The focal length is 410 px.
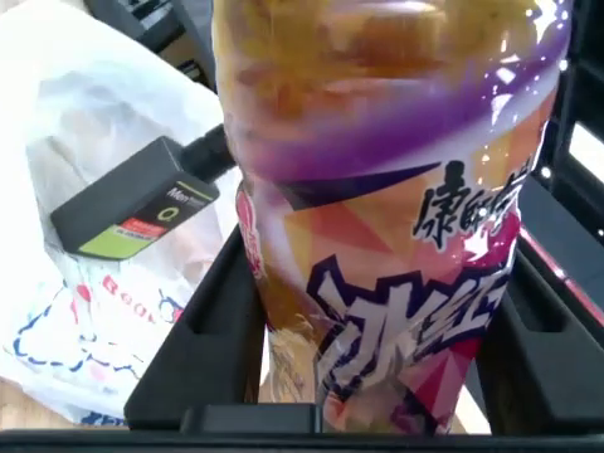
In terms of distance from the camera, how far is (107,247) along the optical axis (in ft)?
1.02

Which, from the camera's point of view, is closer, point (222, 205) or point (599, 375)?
point (599, 375)

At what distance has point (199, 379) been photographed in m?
0.07

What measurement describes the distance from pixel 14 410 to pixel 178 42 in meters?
0.72

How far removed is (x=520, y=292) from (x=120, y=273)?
31.2cm

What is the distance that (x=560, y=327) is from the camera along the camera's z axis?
7.6 cm

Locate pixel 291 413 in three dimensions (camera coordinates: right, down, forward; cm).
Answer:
(-0.1, 2.8, 6.2)

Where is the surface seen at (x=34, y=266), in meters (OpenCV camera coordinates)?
(-0.143, 0.021, 0.231)

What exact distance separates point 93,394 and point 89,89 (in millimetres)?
223

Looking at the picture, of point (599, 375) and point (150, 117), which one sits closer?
point (599, 375)

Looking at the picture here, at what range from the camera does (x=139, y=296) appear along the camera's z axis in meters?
0.34

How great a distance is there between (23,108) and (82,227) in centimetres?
8.1

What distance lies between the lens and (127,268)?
0.34 meters

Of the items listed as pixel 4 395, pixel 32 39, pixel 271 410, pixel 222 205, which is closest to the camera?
pixel 271 410

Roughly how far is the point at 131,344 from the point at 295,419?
268mm

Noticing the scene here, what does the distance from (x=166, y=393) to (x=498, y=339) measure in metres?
0.06

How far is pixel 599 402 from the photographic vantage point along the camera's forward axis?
0.06 metres

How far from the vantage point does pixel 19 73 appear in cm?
25.7

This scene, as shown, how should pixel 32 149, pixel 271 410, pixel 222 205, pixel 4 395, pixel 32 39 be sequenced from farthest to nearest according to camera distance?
pixel 222 205, pixel 32 149, pixel 32 39, pixel 4 395, pixel 271 410

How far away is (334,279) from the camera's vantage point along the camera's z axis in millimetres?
73

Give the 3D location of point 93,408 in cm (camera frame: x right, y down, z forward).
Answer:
(-10.5, 9.3, 21.6)

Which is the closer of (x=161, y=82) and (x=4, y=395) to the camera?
(x=4, y=395)

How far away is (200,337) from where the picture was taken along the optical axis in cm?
8.0
